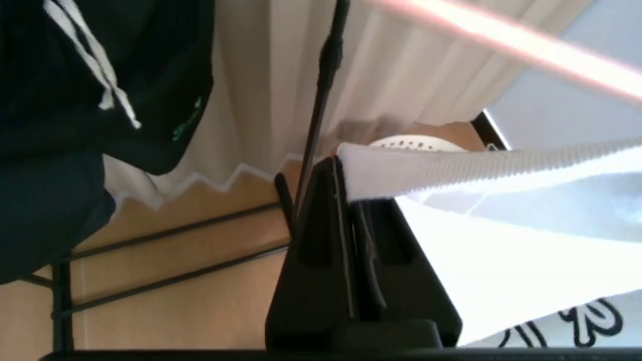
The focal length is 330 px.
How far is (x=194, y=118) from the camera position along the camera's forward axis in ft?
2.046

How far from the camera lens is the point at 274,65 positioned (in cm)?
78.1

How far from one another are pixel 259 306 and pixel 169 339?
0.920ft

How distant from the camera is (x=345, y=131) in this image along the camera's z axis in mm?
1130

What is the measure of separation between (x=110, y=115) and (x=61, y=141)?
0.059m

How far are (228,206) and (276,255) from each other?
248mm

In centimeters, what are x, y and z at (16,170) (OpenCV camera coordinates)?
(-32.3, -1.0, 34.3)

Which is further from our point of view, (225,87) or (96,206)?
(225,87)

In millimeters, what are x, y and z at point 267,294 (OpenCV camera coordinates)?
(-169, 375, 1065)

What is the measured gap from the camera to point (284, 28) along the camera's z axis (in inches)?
27.45

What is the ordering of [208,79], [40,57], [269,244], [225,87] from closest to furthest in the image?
[40,57] → [208,79] → [225,87] → [269,244]

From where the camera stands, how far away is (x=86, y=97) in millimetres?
344

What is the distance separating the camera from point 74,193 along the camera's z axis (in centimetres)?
42.9

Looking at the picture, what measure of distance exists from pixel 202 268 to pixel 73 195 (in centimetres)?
68.6

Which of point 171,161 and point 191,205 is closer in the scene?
point 171,161

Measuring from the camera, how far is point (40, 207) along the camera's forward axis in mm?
389

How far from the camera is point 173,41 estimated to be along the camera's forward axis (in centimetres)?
46.1

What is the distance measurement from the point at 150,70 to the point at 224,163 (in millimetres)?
688

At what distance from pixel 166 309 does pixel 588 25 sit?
4.826ft

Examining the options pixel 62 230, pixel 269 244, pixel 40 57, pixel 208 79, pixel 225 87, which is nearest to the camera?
pixel 40 57

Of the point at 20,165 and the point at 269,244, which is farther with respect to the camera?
the point at 269,244

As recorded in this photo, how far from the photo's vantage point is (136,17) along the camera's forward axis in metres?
0.391

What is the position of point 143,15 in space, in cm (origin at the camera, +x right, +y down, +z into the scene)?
(-21.8, -20.5, 40.1)
